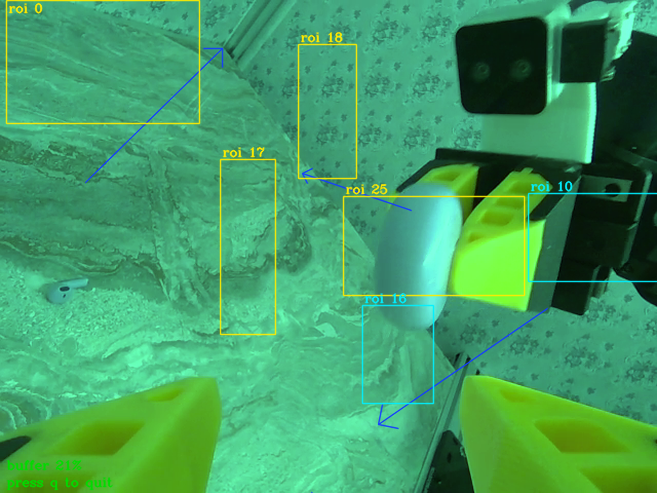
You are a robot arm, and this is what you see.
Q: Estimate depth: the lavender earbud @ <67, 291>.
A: roughly 29.8cm
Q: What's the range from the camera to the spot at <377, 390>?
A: roughly 50.8cm
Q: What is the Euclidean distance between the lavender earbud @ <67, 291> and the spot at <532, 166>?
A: roughly 31.6cm
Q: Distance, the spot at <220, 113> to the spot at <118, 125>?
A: roughly 18.7cm
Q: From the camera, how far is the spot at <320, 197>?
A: roughly 68.1cm
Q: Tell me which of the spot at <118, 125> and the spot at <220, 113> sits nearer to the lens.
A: the spot at <118, 125>
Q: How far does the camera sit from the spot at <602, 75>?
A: roughly 15.9cm
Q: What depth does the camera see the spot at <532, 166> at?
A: roughly 16.8cm
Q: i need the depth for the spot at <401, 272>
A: roughly 11.9cm
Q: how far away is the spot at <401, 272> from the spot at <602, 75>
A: roughly 12.3cm
